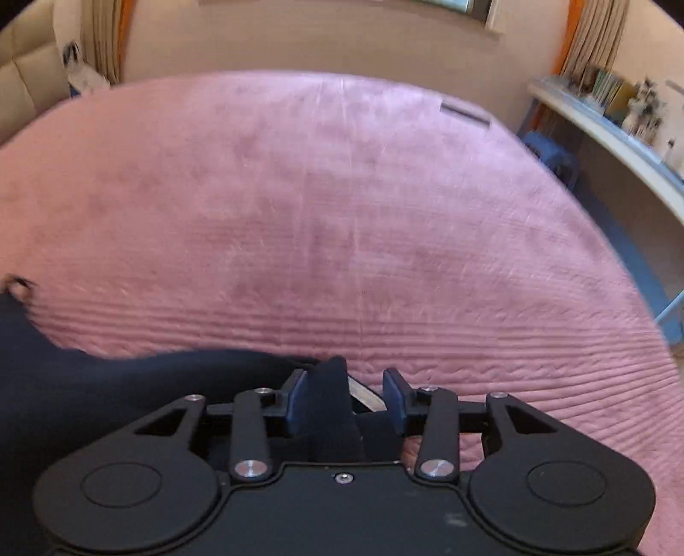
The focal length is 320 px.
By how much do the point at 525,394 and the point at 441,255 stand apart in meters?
0.17

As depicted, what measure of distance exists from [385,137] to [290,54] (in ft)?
4.17

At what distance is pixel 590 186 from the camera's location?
1439 mm

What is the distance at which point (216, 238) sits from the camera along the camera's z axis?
31.6 centimetres

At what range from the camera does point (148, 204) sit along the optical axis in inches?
13.61

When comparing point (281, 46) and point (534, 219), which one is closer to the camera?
point (534, 219)

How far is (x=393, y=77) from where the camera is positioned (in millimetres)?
1396

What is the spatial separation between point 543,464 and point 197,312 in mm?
260

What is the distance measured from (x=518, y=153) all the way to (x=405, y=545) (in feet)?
2.92

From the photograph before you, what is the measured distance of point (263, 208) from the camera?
35.4 cm

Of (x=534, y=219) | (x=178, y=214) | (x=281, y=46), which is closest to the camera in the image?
(x=178, y=214)

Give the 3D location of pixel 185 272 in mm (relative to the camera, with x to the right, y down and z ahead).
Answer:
(-156, -27, 281)

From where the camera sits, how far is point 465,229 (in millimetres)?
382

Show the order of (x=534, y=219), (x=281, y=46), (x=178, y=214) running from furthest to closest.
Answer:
(x=281, y=46) → (x=534, y=219) → (x=178, y=214)

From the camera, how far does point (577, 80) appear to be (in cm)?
115.3

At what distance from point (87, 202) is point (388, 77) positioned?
161.1 cm

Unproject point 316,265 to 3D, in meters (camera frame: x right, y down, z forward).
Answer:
(-0.028, -0.033, 0.302)

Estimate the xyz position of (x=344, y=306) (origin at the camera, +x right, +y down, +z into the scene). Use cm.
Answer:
(-0.1, 0.6, 27.4)

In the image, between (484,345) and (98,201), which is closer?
(484,345)

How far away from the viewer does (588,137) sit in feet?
4.52

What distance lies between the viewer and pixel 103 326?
0.23 meters

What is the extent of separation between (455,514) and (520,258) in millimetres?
390

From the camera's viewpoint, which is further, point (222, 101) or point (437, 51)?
point (437, 51)
